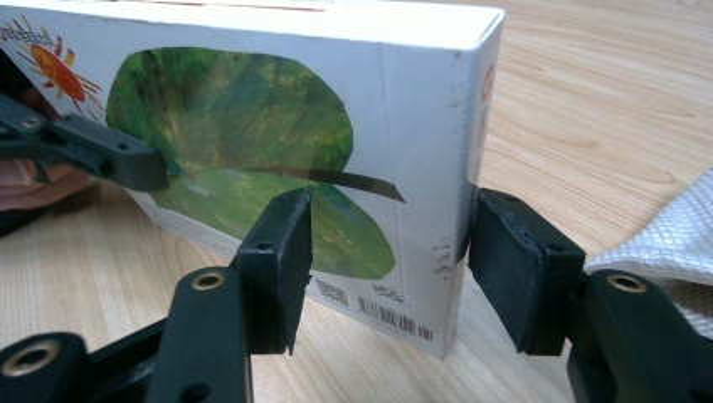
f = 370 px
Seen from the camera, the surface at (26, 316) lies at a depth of 7.3 in.
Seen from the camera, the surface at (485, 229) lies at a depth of 3.5 in.
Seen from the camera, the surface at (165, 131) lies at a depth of 4.9 in.
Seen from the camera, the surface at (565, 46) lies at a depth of 11.9 in.
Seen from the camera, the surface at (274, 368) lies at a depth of 6.0 in.
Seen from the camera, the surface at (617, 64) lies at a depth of 10.8 in.
